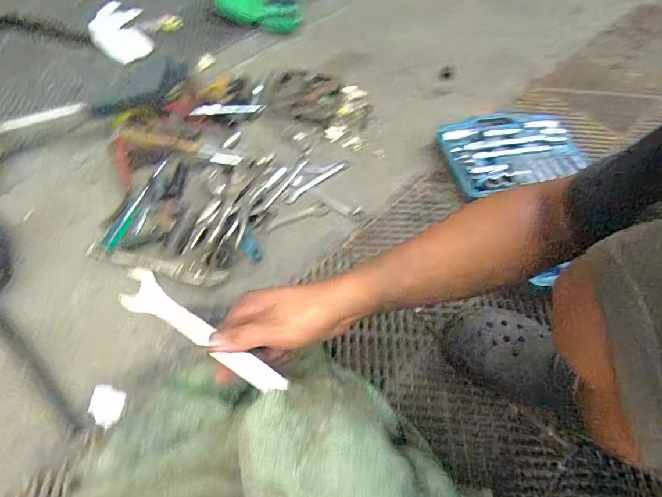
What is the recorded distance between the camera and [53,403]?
470 mm

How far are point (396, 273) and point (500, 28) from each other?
1.000m

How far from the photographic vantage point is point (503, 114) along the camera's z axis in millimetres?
803

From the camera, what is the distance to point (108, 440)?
401mm

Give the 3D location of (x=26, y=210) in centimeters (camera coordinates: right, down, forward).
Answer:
(-51.7, -6.5, 61.7)

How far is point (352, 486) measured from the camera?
0.937ft

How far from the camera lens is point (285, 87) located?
2.712ft

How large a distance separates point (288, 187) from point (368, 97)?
29.5 centimetres

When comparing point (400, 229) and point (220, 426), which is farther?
point (400, 229)

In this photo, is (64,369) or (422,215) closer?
(64,369)

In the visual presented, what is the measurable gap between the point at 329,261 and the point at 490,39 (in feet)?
2.795

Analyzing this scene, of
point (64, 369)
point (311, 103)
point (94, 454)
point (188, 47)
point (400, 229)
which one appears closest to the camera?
point (94, 454)

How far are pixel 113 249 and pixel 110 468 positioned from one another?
323 millimetres

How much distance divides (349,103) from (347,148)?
0.127 meters

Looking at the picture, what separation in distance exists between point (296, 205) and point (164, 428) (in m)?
0.402

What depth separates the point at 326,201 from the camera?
695mm

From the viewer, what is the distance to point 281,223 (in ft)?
2.142

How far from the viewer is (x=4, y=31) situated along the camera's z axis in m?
0.808

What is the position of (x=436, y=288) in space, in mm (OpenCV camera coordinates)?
(95, 36, 368)

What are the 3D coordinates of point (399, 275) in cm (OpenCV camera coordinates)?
(6.0, 2.4, 35.9)

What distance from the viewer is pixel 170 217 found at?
61.4 cm

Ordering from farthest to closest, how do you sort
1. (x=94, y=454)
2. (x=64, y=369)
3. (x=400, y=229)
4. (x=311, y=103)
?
(x=311, y=103) → (x=400, y=229) → (x=64, y=369) → (x=94, y=454)

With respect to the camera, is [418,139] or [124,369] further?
[418,139]
